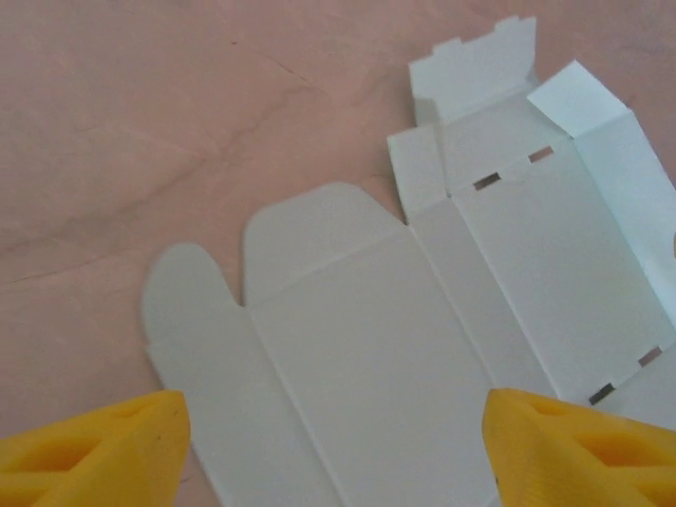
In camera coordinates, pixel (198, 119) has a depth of 19.6 centimetres.
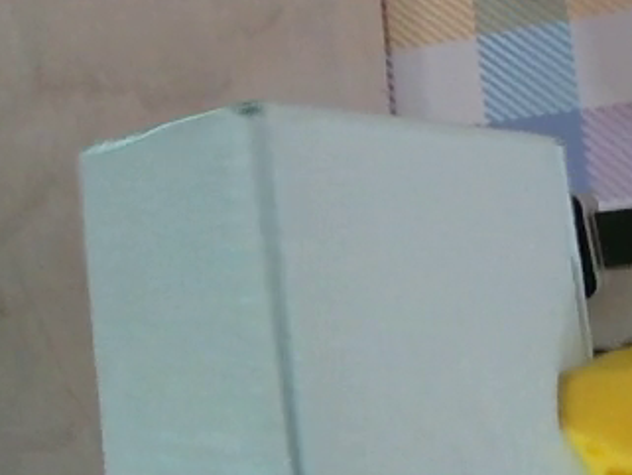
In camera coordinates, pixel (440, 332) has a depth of 15.8 centimetres.
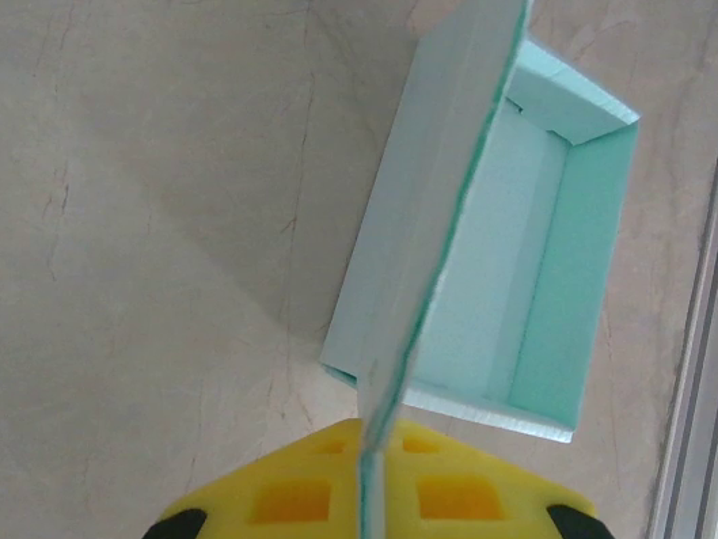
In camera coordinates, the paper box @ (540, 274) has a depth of 26.0 centimetres.
